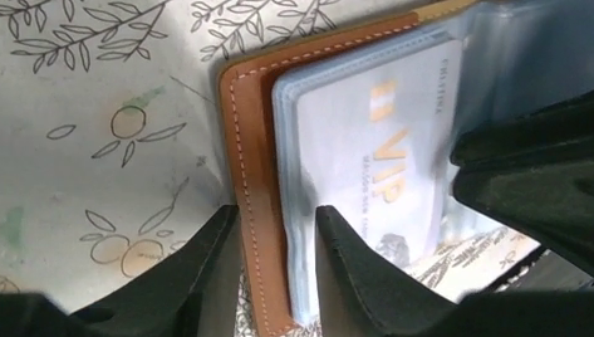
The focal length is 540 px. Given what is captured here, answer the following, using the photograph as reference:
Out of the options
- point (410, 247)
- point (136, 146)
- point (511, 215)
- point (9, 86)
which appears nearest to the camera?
point (9, 86)

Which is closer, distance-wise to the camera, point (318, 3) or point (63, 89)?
point (63, 89)

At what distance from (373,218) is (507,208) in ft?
0.133

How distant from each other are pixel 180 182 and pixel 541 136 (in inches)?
4.33

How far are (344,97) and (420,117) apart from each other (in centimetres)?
3.1

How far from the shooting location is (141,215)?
0.456ft

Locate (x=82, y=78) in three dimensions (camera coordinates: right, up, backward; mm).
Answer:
(-46, 19, -113)

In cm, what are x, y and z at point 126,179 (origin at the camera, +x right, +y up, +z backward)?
(-4.2, -0.3, -13.1)

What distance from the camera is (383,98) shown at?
148 millimetres

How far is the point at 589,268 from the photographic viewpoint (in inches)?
6.33

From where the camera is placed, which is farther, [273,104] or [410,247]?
[410,247]

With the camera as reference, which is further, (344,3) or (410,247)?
(410,247)

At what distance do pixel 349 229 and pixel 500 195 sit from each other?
63mm

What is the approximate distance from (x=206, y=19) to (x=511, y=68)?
0.100m

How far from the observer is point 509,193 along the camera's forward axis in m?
0.160

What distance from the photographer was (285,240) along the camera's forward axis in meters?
0.164

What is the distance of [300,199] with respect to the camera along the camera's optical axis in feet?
0.501

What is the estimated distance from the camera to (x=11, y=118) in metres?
0.110

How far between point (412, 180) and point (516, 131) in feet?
0.117

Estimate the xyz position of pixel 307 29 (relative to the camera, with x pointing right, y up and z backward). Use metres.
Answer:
(0.002, 0.035, -0.135)

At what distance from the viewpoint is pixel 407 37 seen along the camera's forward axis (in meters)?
0.144

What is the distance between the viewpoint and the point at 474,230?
0.209 m

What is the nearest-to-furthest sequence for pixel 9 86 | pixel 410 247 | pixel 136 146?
pixel 9 86 → pixel 136 146 → pixel 410 247
